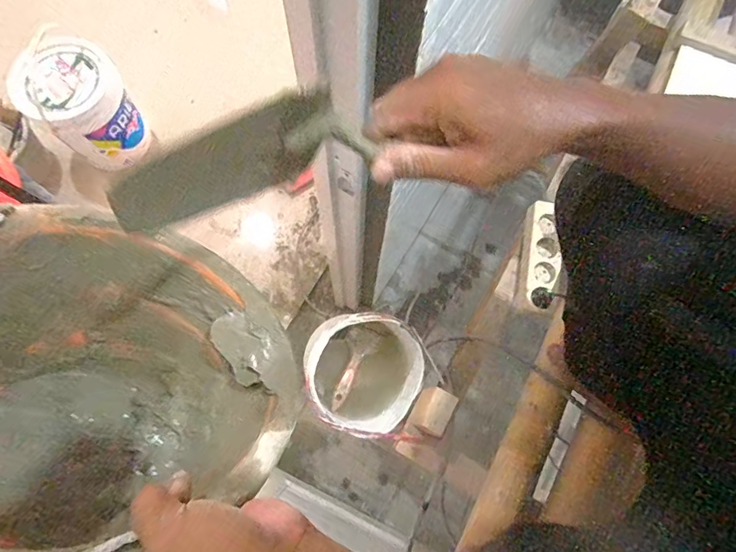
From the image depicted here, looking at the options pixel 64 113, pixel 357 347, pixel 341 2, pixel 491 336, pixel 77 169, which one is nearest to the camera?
pixel 341 2

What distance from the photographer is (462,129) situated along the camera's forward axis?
26.9cm

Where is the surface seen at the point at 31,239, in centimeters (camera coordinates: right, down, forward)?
(-23.8, -2.6, 32.4)

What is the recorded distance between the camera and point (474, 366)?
2.384 ft

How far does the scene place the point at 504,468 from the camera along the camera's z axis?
61.0 centimetres

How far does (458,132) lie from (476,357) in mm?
523

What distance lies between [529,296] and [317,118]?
581 millimetres

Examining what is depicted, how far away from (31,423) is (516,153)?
1.368ft

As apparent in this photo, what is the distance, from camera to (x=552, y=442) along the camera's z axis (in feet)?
1.988

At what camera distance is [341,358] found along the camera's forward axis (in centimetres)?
81.8

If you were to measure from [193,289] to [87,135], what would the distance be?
4.449 ft

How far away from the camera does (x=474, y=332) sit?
762mm

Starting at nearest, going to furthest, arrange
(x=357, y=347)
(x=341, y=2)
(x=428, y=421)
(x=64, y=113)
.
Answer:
1. (x=341, y=2)
2. (x=428, y=421)
3. (x=357, y=347)
4. (x=64, y=113)

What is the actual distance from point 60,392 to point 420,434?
17.72 inches

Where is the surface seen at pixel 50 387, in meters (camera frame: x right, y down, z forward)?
(-0.265, 0.093, 0.382)

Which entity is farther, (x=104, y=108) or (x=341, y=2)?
(x=104, y=108)

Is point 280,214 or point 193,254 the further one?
point 280,214

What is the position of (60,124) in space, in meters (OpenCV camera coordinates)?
(-0.915, -0.451, 1.361)

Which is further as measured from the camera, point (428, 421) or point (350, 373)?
point (350, 373)

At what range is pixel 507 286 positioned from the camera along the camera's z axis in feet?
2.654

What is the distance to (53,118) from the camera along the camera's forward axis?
136.0cm

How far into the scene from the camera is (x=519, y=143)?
0.263 metres

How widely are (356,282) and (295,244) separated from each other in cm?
26.1
